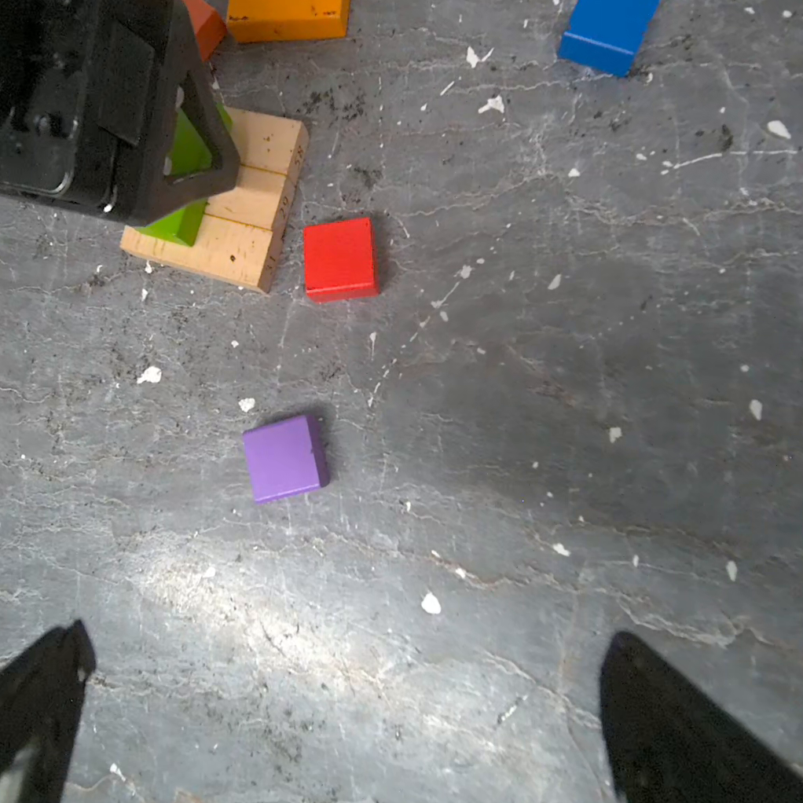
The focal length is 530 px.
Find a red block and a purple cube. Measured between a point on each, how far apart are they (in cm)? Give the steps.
Red block: at (335, 245), depth ≈ 22.9 cm
Purple cube: at (283, 448), depth ≈ 22.1 cm
Difference in the image plane ≈ 8.4 cm
Depth difference = 22.9 - 22.1 = 0.8 cm
Total distance = √(difference in the image plane² + depth difference²) = √(8.4² + 0.8²) = 8.4 cm
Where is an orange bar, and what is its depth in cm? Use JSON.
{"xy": [288, 3], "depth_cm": 25.1}
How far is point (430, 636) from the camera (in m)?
0.214
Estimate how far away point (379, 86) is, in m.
0.250
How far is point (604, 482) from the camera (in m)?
0.207
